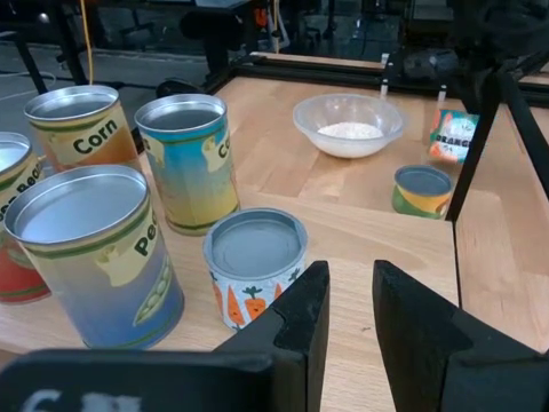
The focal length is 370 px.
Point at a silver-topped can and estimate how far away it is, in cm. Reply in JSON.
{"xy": [80, 222], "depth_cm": 18.5}
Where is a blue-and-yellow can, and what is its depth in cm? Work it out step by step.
Location: (182, 119)
Edge pixels: (154, 175), (229, 151)
Size in pixels = √((229 − 154)² + (175 − 151)²) = 79 px
True size ≈ 6.0 cm
Depth = focal length × true size ÷ size in pixels = 370 × 6.0 ÷ 79 = 28.1 cm
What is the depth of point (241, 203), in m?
0.35
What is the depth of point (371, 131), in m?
0.54
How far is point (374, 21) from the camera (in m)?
3.27
